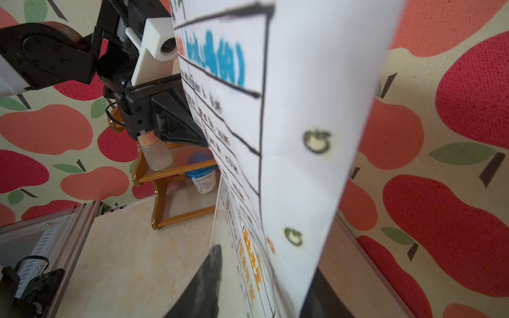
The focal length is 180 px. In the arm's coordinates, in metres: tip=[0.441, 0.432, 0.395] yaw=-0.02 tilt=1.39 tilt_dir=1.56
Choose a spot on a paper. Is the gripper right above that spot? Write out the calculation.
Paper: pixel (281, 63)
Where the gripper would land: (256, 254)
Offset right in the image ≈ 0.009 m
Offset up in the image ≈ 0.000 m
Image right, in the arm's axes = (cos(yaw), sin(yaw)) = (cos(-0.02), sin(-0.02)) = (1.000, -0.020)
Image up, in the arm's axes = (-sin(yaw), cos(yaw)) = (0.020, 1.000)
Move = offset right · image right + offset up · image up = 0.009 · (1.000, -0.020) + 0.000 · (0.020, 1.000) = (0.009, 0.000) m
Goal = tip + move = (0.441, 0.432) + (0.009, 0.000) = (0.450, 0.432) m
Distance to move = √(0.009² + 0.000²) = 0.009 m
Lined up (within 0.02 m)? 0.009 < 0.02, so yes
